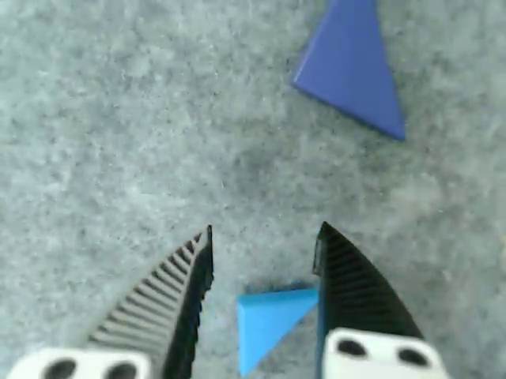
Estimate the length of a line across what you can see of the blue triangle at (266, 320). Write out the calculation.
Actual size ≈ 2.3 cm
Edges: (241, 296), (282, 335)
Size in the image = √((282 - 241)² + (335 - 296)²) = 57 px
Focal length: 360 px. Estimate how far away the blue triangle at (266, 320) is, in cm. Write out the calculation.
Depth = focal length × actual size / size in the image = 360 × 2.3 / 57 = 14.5 cm
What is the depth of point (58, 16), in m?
0.126
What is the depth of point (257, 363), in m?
0.149
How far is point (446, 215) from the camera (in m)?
0.148
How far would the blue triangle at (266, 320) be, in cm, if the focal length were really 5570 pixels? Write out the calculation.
Depth = focal length × actual size / size in the image = 5570 × 2.3 / 57 = 224.8 cm
